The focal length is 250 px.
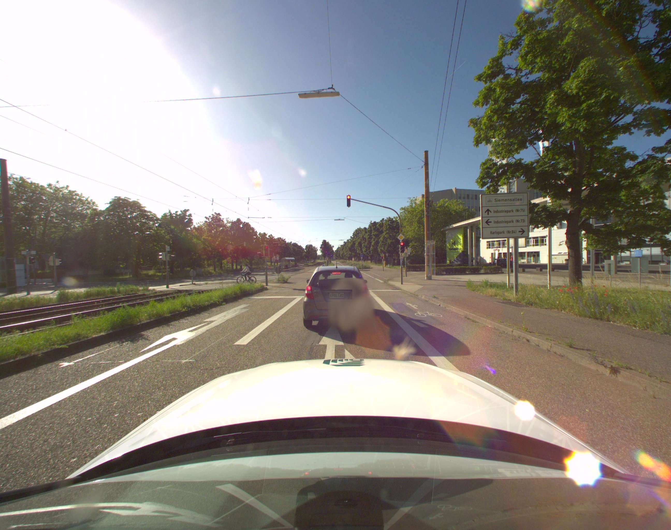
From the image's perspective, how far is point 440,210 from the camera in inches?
2034

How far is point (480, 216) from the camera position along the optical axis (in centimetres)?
1018

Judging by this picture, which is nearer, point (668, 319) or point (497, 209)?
point (668, 319)

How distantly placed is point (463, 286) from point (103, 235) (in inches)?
1796

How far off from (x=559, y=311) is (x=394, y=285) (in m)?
11.6

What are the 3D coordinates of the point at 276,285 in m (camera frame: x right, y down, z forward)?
(-4.86, 1.65, 19.04)

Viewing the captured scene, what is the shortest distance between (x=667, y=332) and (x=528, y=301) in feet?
12.1

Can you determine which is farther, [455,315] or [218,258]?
[218,258]

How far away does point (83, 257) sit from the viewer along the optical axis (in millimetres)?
35681

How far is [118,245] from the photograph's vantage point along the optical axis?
3527 cm

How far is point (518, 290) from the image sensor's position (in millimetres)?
14686

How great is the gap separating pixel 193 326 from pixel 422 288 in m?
12.2

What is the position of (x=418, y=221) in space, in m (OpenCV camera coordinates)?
(17.93, -9.48, 57.53)

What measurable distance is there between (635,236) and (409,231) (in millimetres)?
48896

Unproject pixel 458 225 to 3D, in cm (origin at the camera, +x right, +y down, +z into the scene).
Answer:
(2169, -698, 4606)

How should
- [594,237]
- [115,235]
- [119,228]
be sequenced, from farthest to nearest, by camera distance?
[119,228] > [115,235] > [594,237]

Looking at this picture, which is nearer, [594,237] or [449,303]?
[449,303]

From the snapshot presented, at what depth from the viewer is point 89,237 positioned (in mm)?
35925

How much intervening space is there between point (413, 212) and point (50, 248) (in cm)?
6318

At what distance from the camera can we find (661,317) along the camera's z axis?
5.11 meters

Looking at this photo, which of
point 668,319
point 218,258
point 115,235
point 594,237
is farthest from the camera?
point 218,258

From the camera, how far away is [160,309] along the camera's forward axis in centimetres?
714

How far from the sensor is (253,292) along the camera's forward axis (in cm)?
1394
